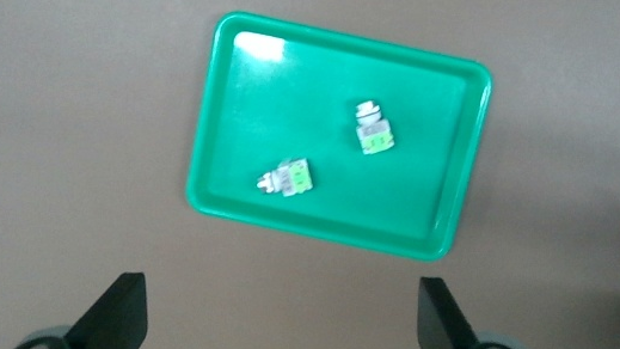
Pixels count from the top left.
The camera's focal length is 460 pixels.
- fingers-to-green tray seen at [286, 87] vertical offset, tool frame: Up by 3.0 inches
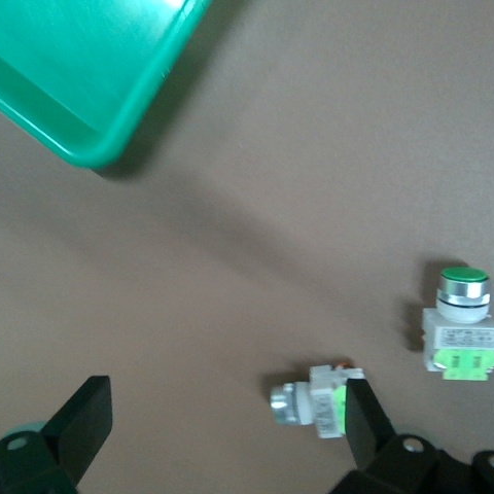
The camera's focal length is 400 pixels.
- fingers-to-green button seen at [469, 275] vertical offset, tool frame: Up by 1.7 inches
